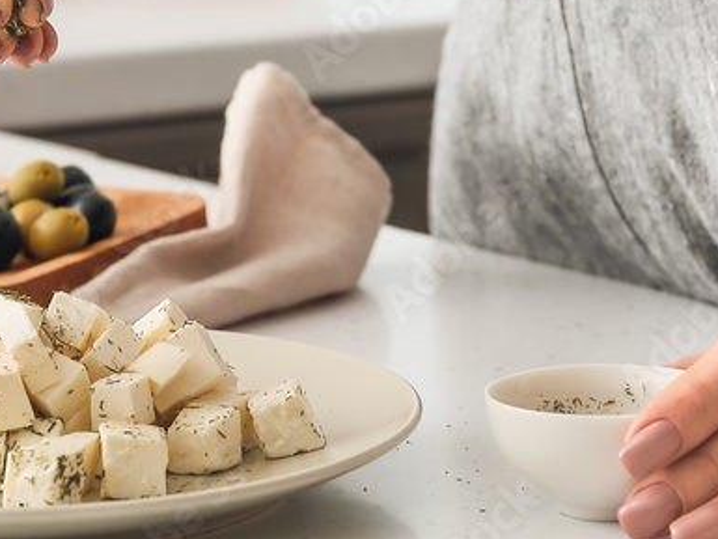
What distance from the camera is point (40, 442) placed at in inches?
28.7

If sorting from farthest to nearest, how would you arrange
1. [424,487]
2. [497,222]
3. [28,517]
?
[497,222], [424,487], [28,517]

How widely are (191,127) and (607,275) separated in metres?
0.86

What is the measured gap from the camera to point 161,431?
736 mm

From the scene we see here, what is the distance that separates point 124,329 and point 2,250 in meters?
0.38

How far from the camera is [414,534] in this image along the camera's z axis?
30.8 inches

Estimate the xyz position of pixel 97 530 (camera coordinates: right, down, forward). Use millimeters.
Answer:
(-102, 102, 703)

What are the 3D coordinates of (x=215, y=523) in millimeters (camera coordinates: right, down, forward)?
(-62, 109, 779)

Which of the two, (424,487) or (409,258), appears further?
(409,258)

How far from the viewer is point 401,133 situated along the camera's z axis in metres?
2.25

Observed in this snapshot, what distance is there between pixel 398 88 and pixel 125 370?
1447 mm

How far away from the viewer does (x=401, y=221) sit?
2.23 m

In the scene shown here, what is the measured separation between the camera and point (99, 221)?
122cm

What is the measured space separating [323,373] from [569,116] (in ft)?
1.59

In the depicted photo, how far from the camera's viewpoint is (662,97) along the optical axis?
4.11 ft

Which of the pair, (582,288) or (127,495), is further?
(582,288)

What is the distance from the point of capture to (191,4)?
2.53m

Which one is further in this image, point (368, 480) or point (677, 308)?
point (677, 308)

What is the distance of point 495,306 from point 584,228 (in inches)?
7.1

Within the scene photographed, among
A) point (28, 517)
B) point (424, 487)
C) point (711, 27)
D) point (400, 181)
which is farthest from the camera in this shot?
point (400, 181)

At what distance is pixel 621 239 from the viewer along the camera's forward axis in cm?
133

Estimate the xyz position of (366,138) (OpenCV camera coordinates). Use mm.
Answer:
(9, -159, 2211)

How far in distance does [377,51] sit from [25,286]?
3.61 ft
